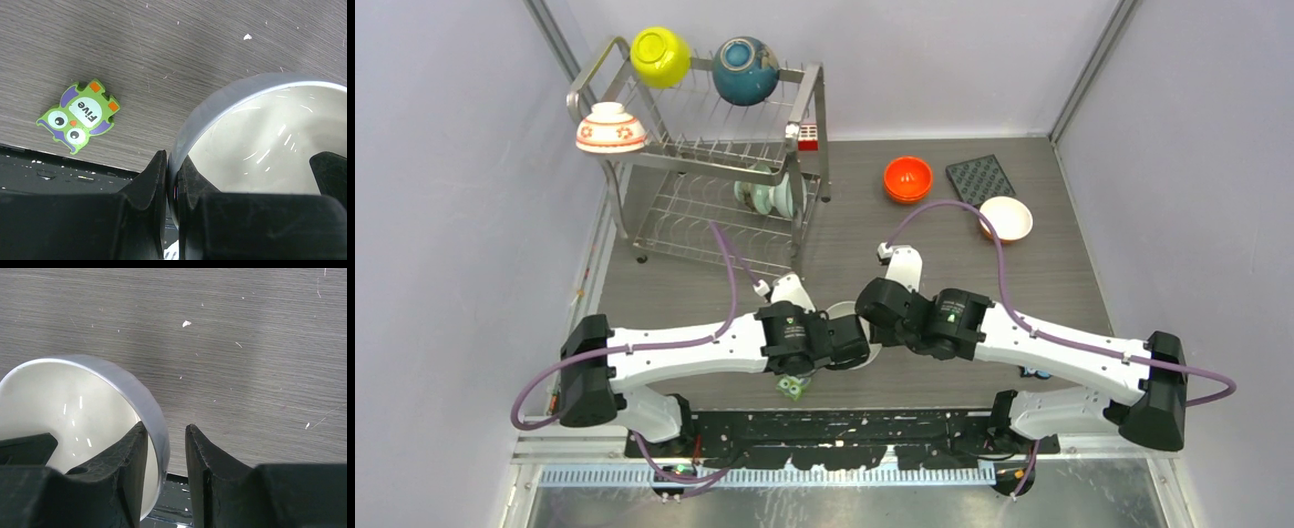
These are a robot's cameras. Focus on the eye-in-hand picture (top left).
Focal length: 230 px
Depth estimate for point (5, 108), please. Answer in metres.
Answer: 0.221 m
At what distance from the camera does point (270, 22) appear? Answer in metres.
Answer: 0.265 m
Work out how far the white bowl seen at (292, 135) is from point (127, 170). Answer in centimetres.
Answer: 18.6 cm
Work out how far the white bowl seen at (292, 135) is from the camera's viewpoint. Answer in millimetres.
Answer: 168 mm
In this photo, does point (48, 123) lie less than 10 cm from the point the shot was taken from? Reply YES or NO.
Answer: NO
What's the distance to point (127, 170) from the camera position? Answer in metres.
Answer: 0.280 m
